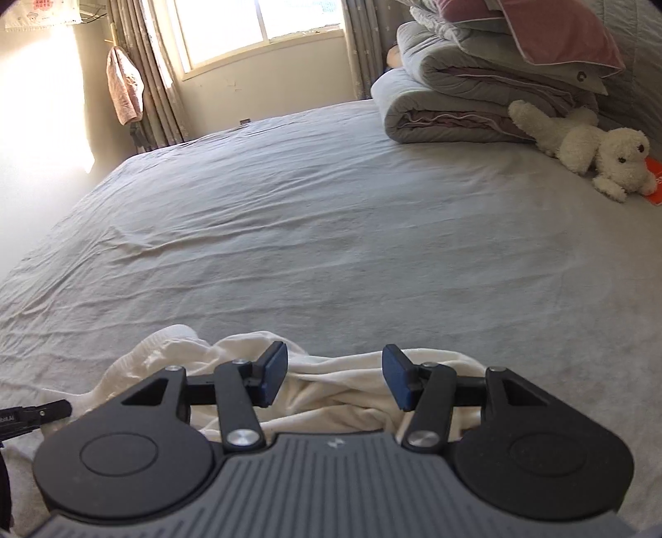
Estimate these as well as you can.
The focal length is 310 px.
Q1. How far apart are point (x=281, y=51) and point (x=104, y=320) in real space, point to point in metres?
A1. approx. 2.376 metres

Q2. Where in the image can you see the bed sheet?
A2. (x=331, y=226)

Q3. How far back from the lens is point (x=188, y=73) in metres?
A3. approx. 1.933 metres

